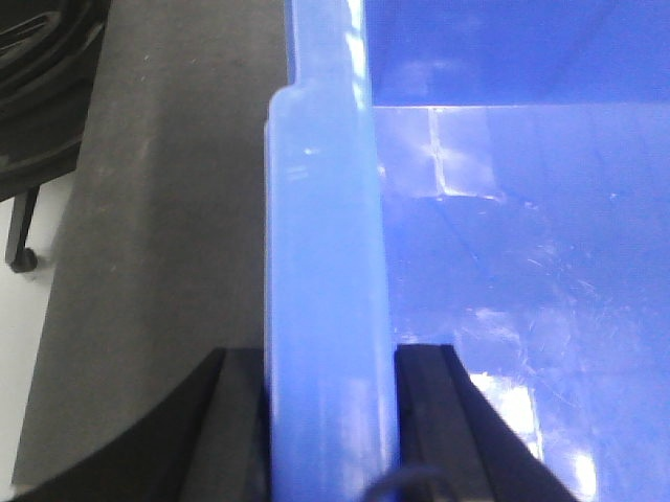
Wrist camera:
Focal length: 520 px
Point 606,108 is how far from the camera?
approximately 308 mm
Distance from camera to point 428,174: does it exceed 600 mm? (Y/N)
N
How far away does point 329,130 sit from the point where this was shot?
approximately 94 mm
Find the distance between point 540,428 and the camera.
approximately 256 mm
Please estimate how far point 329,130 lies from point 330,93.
approximately 8 mm
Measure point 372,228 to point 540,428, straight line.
approximately 217 mm
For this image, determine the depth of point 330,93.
approximately 97 mm
